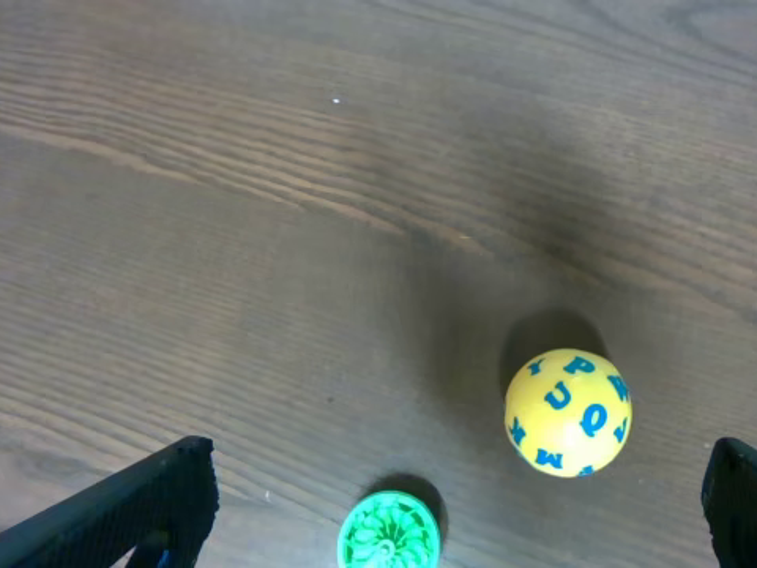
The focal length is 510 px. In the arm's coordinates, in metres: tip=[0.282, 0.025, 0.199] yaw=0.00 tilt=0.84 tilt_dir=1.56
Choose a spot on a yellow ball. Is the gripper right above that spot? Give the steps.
Yellow ball: pixel (566, 395)
Spot straight below the gripper: (446, 484)
Error right in the picture ≈ 0.057 m
Error up in the picture ≈ 0.038 m
Picture right, in the arm's axes = (cos(yaw), sin(yaw)) = (cos(0.00), sin(0.00)) = (1.000, 0.000)
Picture up, in the arm's axes = (-sin(yaw), cos(yaw)) = (0.000, 1.000)
Move = error right * picture right + error up * picture up = 0.057 * (1.000, 0.000) + 0.038 * (0.000, 1.000) = (0.057, 0.038) m
New position = tip + move = (0.282, 0.025) + (0.057, 0.038) = (0.339, 0.063) m
Distance to move = sqrt(0.057^2 + 0.038^2) = 0.069 m
Lined up (within 0.02 m)? 0.069 >= 0.02, so no
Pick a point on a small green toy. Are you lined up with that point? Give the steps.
Small green toy: pixel (388, 538)
Spot straight below the gripper: (446, 484)
Error right in the picture ≈ -0.028 m
Error up in the picture ≈ -0.027 m
Picture right, in the arm's axes = (cos(yaw), sin(yaw)) = (cos(0.00), sin(0.00)) = (1.000, 0.000)
Picture up, in the arm's axes = (-sin(yaw), cos(yaw)) = (0.000, 1.000)
Move = error right * picture right + error up * picture up = -0.028 * (1.000, 0.000) + (-0.027) * (0.000, 1.000) = (-0.028, -0.027) m
New position = tip + move = (0.282, 0.025) + (-0.028, -0.027) = (0.254, -0.002) m
Distance to move = sqrt((-0.028)^2 + (-0.027)^2) = 0.039 m
Lined up (within 0.02 m)? 0.039 >= 0.02, so no
